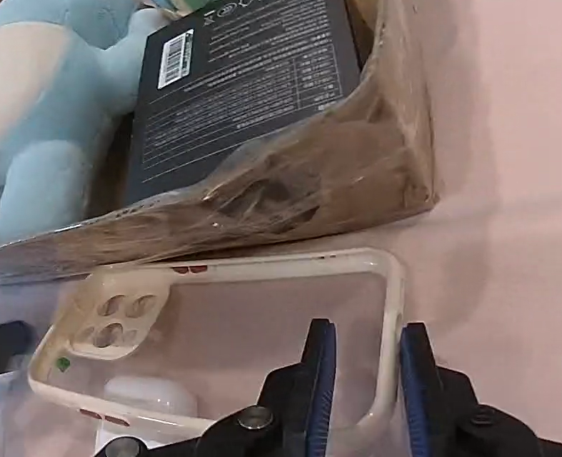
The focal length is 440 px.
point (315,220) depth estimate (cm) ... 14.9
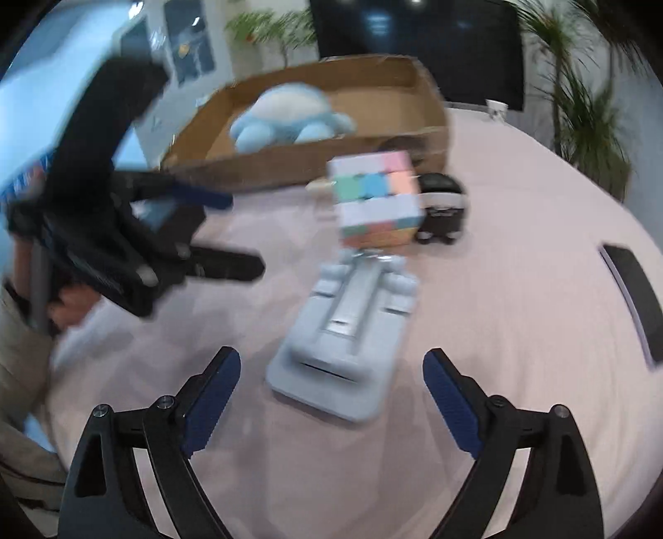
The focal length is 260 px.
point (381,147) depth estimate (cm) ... 24.1
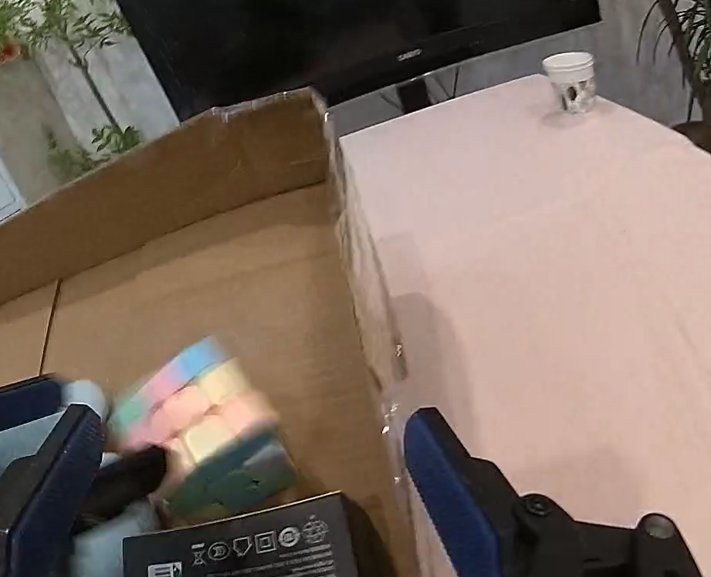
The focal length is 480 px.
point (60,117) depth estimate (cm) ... 111.1
